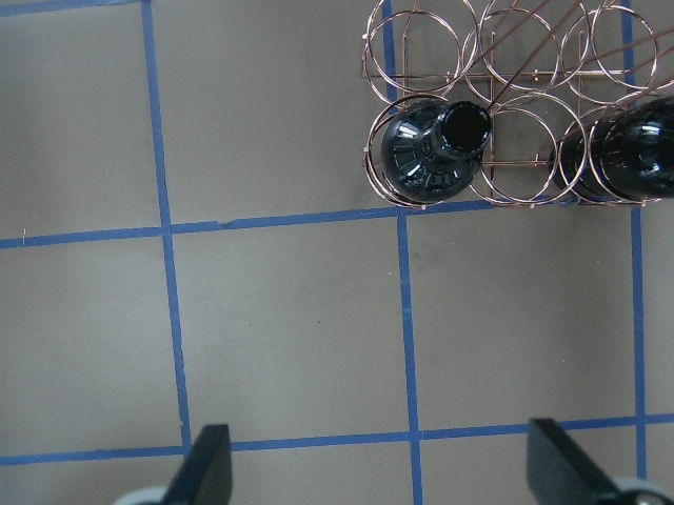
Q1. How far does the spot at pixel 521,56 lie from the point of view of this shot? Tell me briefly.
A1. The estimated depth of the spot at pixel 521,56 from the camera is 48.1 cm.

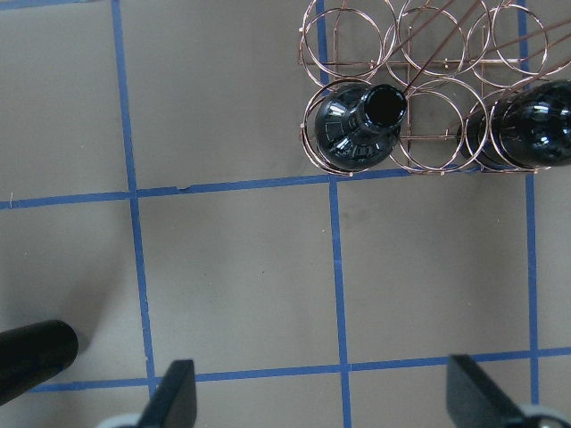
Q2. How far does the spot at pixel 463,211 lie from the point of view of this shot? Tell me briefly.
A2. The estimated depth of the spot at pixel 463,211 from the camera is 49.9 cm.

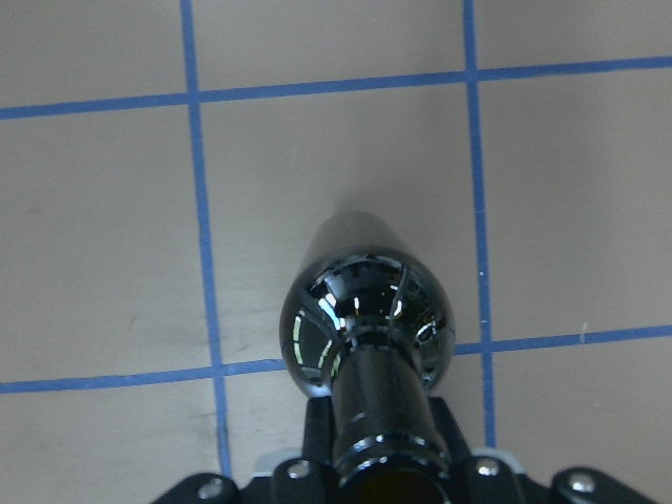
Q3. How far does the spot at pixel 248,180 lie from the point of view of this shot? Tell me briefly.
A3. The estimated depth of the spot at pixel 248,180 from the camera is 42.2 cm.

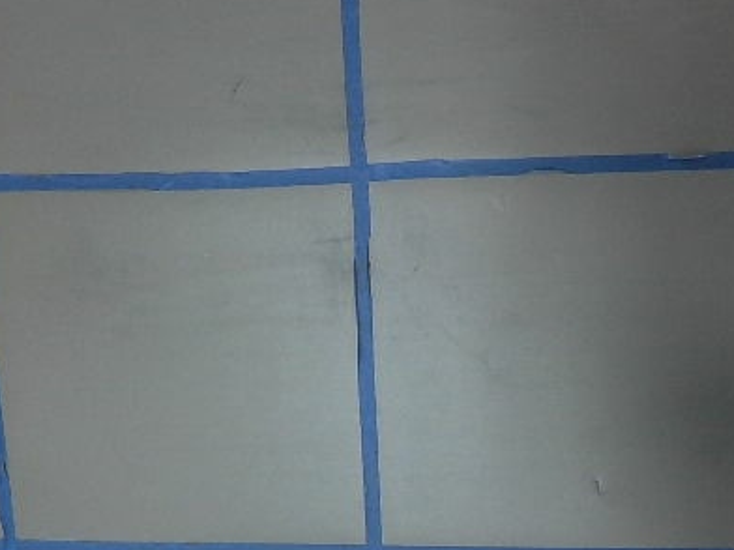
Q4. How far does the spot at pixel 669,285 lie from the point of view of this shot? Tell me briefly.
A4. The estimated depth of the spot at pixel 669,285 from the camera is 49.2 cm.

